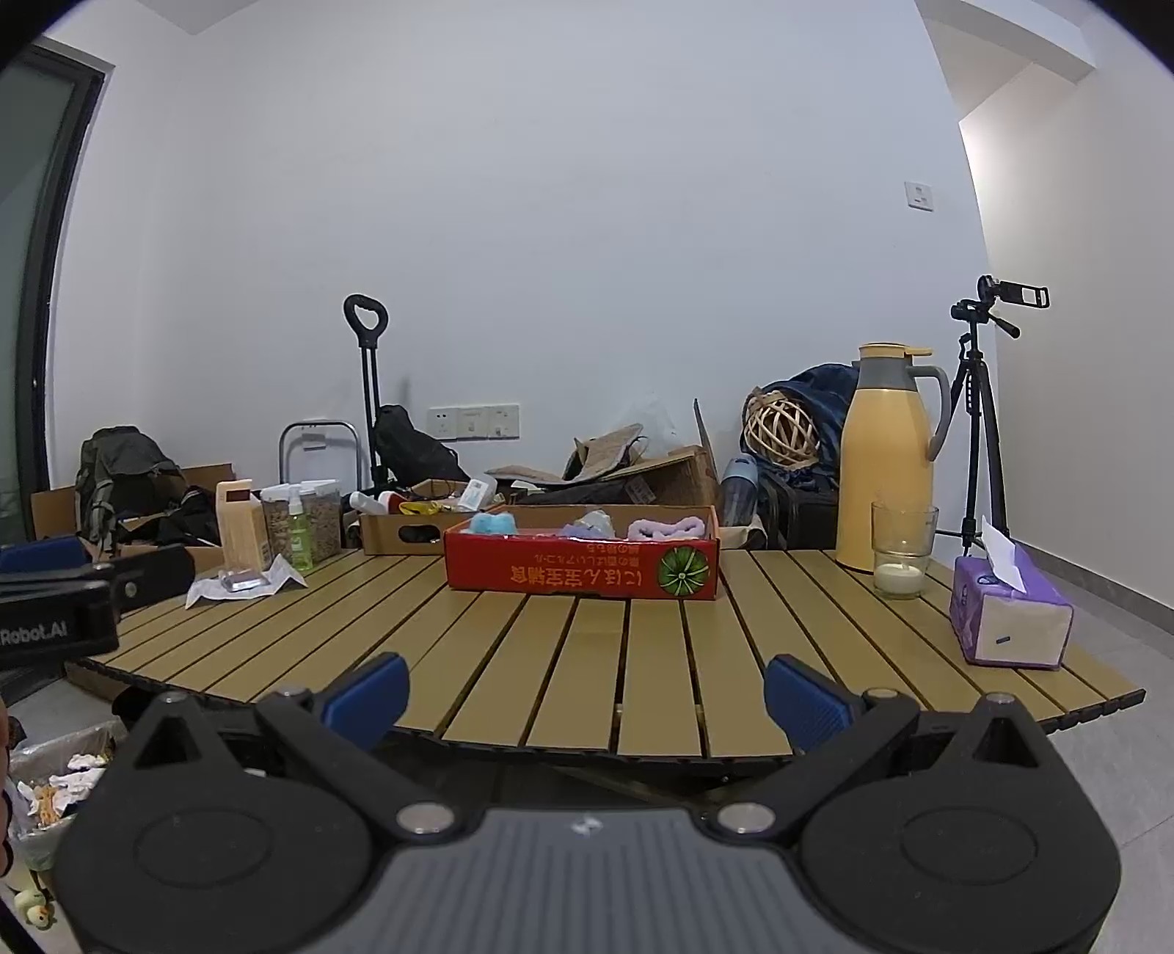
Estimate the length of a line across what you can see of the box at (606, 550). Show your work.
Actual size ≈ 31.8 cm
Endpoints: (444, 547), (717, 553)
Apparent size = √((717 - 444)² + (553 - 547)²) = 273 px
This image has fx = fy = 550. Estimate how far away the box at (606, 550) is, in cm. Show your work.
Distance from the camera = focal length · actual size / apparent size = 550 · 31.8 / 273 = 64.1 cm
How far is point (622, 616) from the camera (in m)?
0.56
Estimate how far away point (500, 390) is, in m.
1.38
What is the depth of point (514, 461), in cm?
141.0
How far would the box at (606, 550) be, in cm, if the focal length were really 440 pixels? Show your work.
Distance from the camera = focal length · actual size / apparent size = 440 · 31.8 / 273 = 51.3 cm
